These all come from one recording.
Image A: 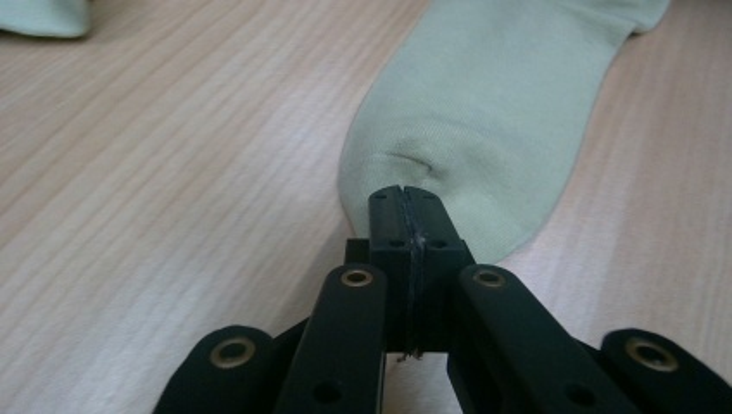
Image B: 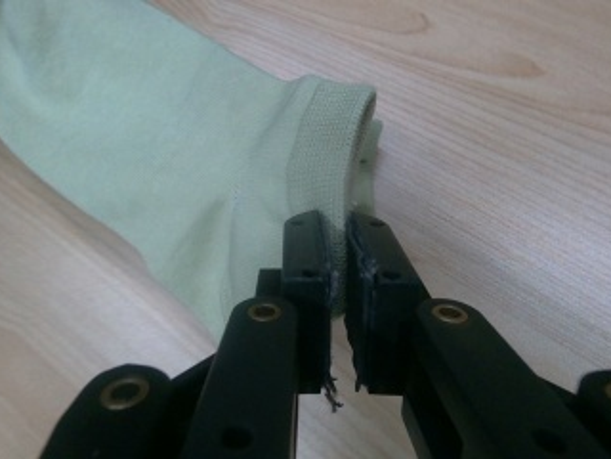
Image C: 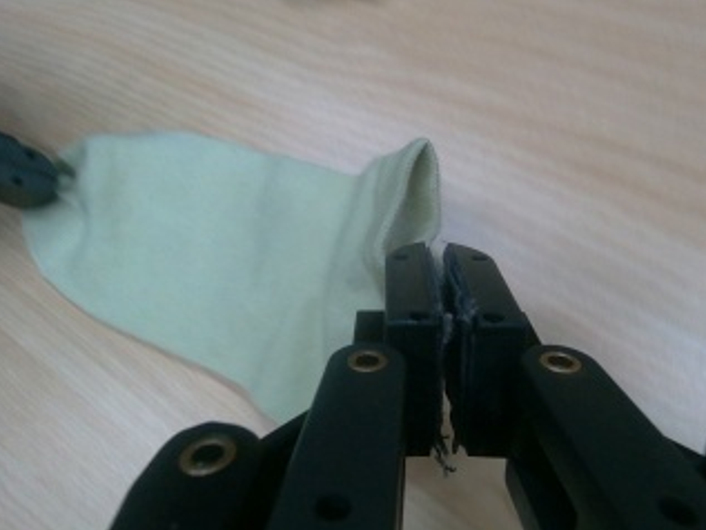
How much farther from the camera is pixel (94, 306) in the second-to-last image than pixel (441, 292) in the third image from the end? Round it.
4 inches
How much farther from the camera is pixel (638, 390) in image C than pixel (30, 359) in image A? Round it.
2 inches
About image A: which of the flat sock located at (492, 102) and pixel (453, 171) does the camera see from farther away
The flat sock located at (492, 102)
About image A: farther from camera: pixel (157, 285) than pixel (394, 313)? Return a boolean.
True
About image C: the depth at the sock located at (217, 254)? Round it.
Roughly 7 inches
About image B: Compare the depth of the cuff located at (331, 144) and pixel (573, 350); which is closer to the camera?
The cuff located at (331, 144)
